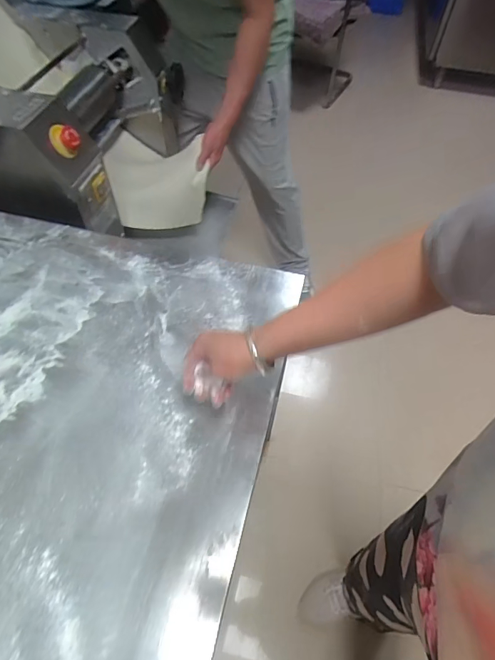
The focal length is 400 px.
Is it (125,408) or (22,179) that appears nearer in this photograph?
(125,408)

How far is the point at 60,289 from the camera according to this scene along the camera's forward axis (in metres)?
0.70

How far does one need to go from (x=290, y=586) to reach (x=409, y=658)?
16.52 inches

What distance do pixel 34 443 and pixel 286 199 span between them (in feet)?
3.73

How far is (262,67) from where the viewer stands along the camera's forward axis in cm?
111.6

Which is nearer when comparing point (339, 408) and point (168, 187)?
point (168, 187)

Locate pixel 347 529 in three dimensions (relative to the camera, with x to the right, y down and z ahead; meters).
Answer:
(0.309, 0.615, 1.195)

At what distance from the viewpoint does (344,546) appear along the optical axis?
117.9 cm

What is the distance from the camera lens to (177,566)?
461 mm

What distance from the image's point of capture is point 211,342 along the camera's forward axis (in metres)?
0.48

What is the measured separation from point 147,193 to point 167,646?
37.69 inches

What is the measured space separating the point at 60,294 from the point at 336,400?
0.87 meters

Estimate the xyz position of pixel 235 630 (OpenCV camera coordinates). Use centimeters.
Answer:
(-3.4, 86.4, 110.5)

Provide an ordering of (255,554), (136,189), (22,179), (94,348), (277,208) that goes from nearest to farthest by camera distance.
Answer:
(94,348), (22,179), (136,189), (255,554), (277,208)

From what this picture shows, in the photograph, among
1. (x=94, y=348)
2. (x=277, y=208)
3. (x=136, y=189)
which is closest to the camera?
(x=94, y=348)

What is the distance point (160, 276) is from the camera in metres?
0.73

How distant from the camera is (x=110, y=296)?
27.53 inches

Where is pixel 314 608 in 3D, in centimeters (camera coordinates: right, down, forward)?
(17.4, 72.6, 100.2)

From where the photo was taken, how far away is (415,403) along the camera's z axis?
121.7cm

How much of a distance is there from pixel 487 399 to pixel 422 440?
0.22 m

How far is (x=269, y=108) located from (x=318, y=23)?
1502 millimetres

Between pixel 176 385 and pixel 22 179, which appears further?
pixel 22 179

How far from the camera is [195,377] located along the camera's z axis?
0.52 m
